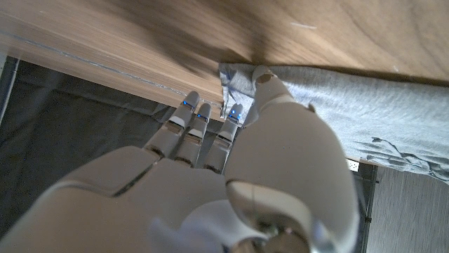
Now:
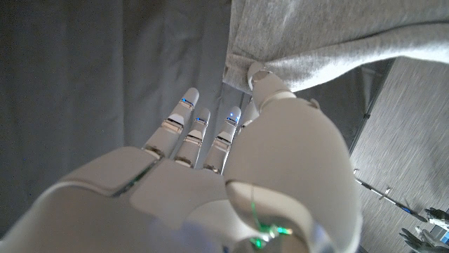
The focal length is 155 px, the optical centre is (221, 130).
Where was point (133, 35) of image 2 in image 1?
hidden
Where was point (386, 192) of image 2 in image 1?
out of view
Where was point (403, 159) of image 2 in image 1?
out of view
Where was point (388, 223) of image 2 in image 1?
out of view
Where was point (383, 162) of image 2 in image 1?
out of view
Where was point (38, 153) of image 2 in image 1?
out of view
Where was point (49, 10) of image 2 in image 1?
hidden
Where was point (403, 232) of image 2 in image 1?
out of view
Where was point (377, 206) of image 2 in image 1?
out of view
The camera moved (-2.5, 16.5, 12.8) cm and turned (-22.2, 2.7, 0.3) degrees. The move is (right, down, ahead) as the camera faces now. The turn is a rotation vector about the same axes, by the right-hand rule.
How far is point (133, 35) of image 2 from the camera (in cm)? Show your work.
Same point in image 1: hidden, so can't triangulate
Depth ≈ 41.1 cm
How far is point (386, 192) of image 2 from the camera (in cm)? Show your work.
Same point in image 1: out of view, so can't triangulate
Depth ≈ 153.6 cm
